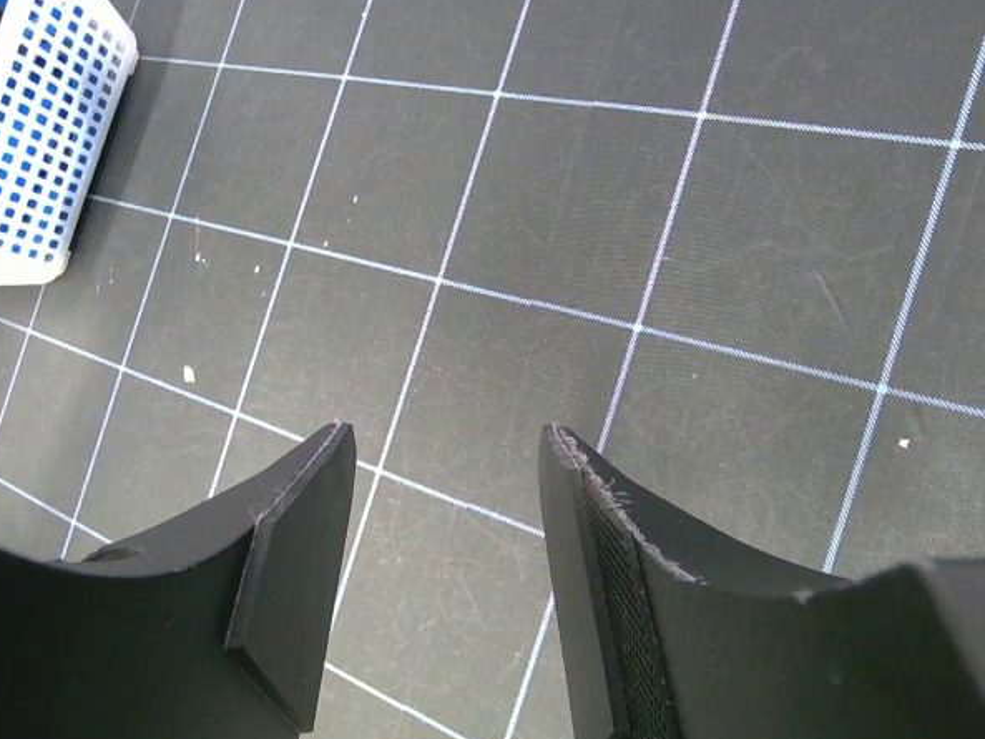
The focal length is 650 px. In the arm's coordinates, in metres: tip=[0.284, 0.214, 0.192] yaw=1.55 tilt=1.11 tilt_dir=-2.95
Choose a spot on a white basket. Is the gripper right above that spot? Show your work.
White basket: pixel (0, 223)
Spot straight below the gripper: (596, 469)
Gap right in the picture ≈ -0.346 m
Gap up in the picture ≈ 0.149 m
Picture right, in the arm's axes = (cos(yaw), sin(yaw)) = (cos(1.55), sin(1.55)) = (0.021, 1.000)
Picture up, in the arm's axes = (-sin(yaw), cos(yaw)) = (-1.000, 0.021)
Move = gap right * picture right + gap up * picture up = -0.346 * (0.021, 1.000) + 0.149 * (-1.000, 0.021) = (-0.156, -0.343) m
Goal = tip + move = (0.284, 0.214) + (-0.156, -0.343) = (0.128, -0.129) m
Distance to move = sqrt((-0.156)^2 + (-0.343)^2) = 0.377 m
Lined up (within 0.02 m)? 0.377 >= 0.02, so no
